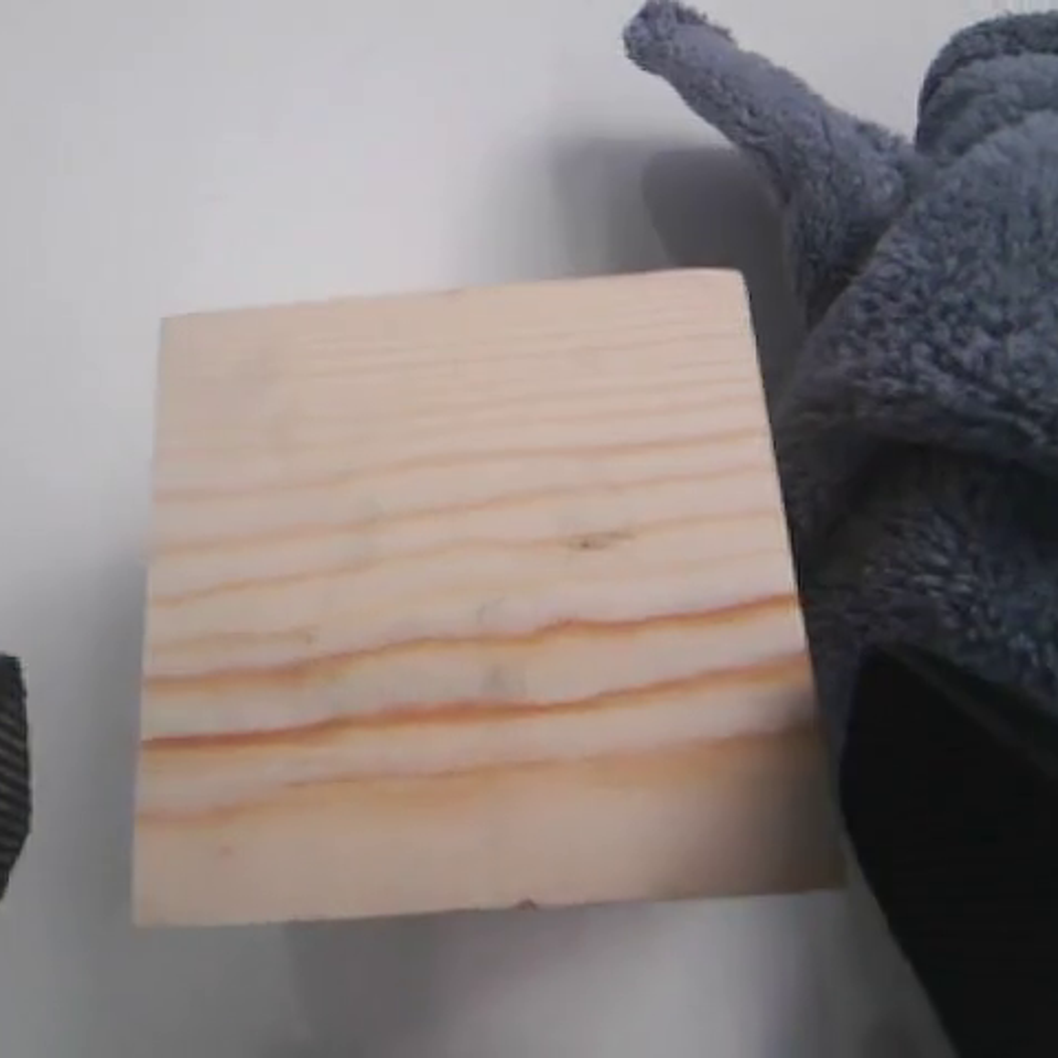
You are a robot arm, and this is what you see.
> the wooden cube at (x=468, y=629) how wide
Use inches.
3.1 inches.
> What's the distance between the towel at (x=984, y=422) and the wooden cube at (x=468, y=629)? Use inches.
3.0 inches.
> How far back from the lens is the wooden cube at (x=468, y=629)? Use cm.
13.2 centimeters.
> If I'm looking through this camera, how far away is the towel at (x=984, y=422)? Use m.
0.146 meters.
